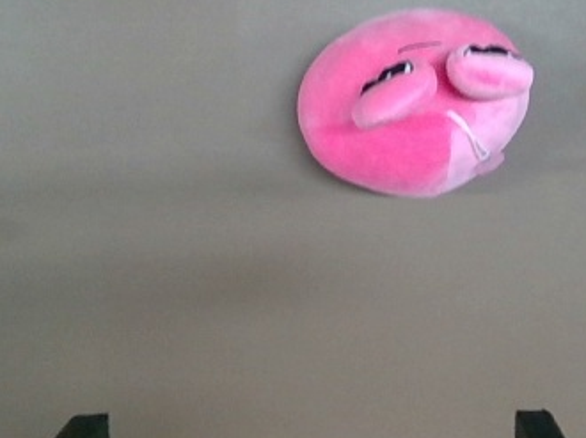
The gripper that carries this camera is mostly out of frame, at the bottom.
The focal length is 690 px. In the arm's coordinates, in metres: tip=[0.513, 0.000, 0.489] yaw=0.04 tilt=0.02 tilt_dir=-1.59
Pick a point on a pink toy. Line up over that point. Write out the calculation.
Pink toy: at (412, 103)
Spot straight below the gripper: (342, 175)
Offset right in the picture ≈ 0.054 m
Offset up in the picture ≈ 0.062 m
Picture right, in the arm's axes = (cos(yaw), sin(yaw)) = (cos(0.04), sin(0.04)) = (0.999, 0.040)
Picture up, in the arm's axes = (-sin(yaw), cos(yaw)) = (-0.040, 0.999)
Move = offset right × picture right + offset up × picture up = 0.054 × (0.999, 0.040) + 0.062 × (-0.040, 0.999) = (0.051, 0.064) m
Target = tip + move = (0.513, 0.000) + (0.051, 0.064) = (0.564, 0.064) m
Distance to move = √(0.051² + 0.064²) = 0.082 m
Already lined up (within 0.02 m)? 0.082 ≥ 0.02, so no
